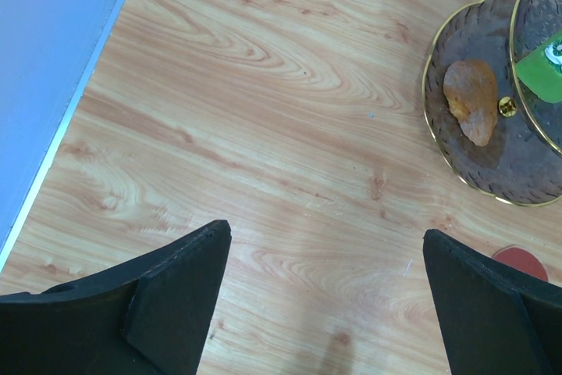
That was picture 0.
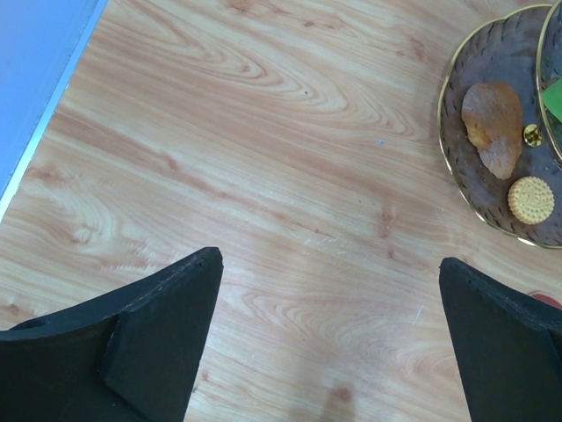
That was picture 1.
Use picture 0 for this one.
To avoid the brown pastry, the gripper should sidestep left.
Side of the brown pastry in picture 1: right.
